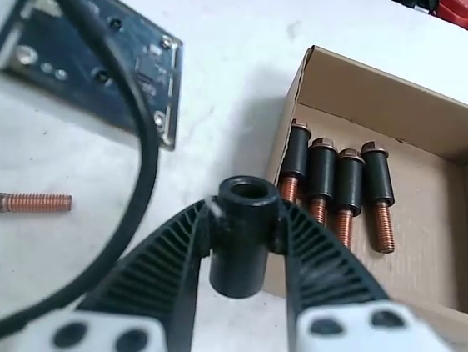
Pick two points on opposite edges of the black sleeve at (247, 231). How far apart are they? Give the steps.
Real size ~ 4.3 cm
Edge pixels: (246, 297), (248, 176)
Size in pixels = sqrt((248 - 246)**2 + (297 - 176)**2) = 121 px
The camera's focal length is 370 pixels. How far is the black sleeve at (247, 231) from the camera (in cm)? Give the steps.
Distance = focal length * real size / size in pixels = 370 * 4.3 / 121 = 13.1 cm
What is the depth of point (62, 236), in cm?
18.9
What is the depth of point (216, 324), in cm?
18.5
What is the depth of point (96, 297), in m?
0.085
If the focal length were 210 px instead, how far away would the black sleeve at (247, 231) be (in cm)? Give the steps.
Distance = focal length * real size / size in pixels = 210 * 4.3 / 121 = 7.5 cm
